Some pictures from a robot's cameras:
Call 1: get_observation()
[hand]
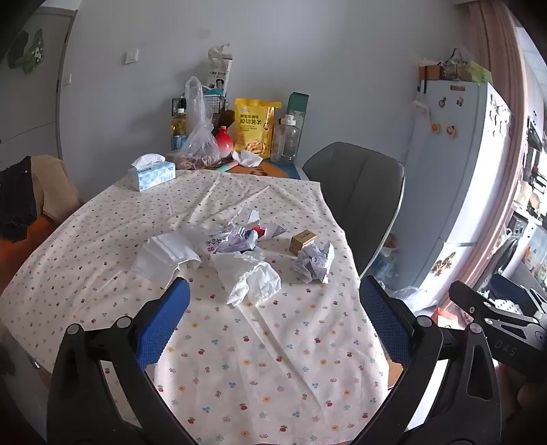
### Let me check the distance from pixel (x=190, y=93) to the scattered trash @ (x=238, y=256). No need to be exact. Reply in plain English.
roughly 712 mm

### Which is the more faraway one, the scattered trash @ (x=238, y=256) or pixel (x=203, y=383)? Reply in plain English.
the scattered trash @ (x=238, y=256)

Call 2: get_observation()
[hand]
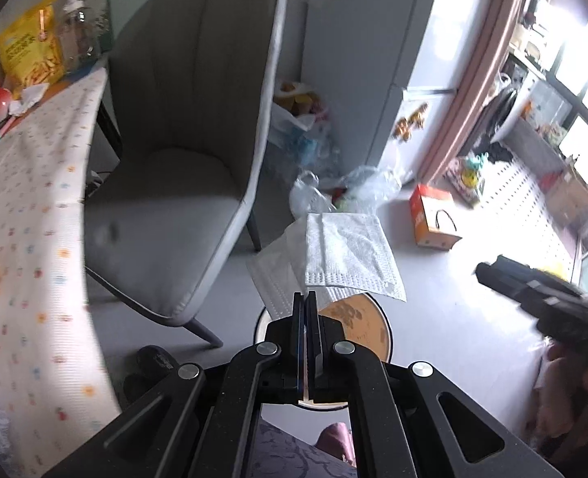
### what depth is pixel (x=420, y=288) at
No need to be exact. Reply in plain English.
Roughly 906 mm.

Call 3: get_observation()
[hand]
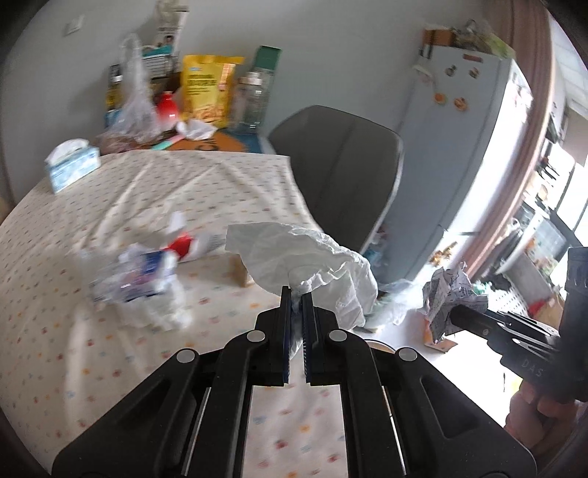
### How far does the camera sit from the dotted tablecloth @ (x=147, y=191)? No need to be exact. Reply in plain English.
Roughly 343 mm.

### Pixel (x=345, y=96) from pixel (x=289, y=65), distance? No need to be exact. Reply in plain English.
That's roughly 307 mm.

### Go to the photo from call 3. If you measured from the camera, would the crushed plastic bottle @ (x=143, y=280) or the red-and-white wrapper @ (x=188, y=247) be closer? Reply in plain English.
I'd say the crushed plastic bottle.

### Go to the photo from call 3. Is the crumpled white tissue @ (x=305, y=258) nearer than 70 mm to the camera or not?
No.

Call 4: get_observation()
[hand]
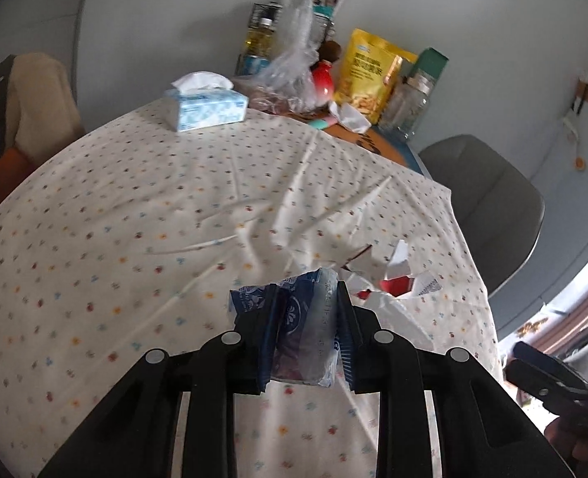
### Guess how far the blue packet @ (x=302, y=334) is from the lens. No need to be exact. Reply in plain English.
Roughly 101 mm from the viewpoint.

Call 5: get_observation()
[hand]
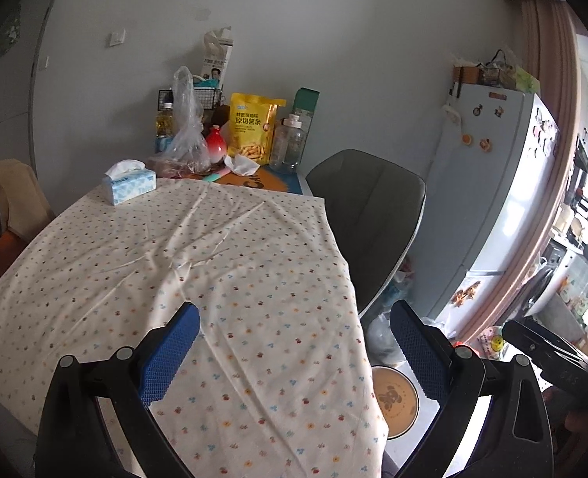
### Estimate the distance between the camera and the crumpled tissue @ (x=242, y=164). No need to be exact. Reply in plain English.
830 mm or so.

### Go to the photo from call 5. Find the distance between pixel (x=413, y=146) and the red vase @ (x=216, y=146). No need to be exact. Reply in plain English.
Roughly 971 mm.

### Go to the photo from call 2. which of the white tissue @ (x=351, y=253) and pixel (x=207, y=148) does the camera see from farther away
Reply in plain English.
That would be pixel (x=207, y=148).

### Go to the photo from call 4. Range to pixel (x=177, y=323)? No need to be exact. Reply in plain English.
I'd estimate 172 mm.

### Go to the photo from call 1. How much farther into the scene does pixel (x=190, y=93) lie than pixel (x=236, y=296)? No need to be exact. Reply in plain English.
It's 412 mm deeper.

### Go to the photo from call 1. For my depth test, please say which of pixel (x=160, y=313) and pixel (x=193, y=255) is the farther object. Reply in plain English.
That would be pixel (x=193, y=255).

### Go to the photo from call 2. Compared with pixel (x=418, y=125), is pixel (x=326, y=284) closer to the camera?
Yes.

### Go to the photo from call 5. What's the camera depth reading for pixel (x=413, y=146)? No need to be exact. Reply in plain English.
It's roughly 1087 mm from the lens.

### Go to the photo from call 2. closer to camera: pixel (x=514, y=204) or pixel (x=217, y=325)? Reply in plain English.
Pixel (x=217, y=325) is the nearer one.

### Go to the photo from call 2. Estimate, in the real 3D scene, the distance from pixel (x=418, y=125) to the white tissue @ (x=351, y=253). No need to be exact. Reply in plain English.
That's roughly 882 mm.

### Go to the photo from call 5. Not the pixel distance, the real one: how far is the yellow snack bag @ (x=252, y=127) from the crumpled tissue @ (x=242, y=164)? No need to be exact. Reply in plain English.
Roughly 153 mm in a straight line.

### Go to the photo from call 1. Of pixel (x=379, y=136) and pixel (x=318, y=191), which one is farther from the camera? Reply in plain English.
Pixel (x=379, y=136).

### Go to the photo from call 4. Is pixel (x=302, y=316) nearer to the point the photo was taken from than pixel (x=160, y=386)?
No.

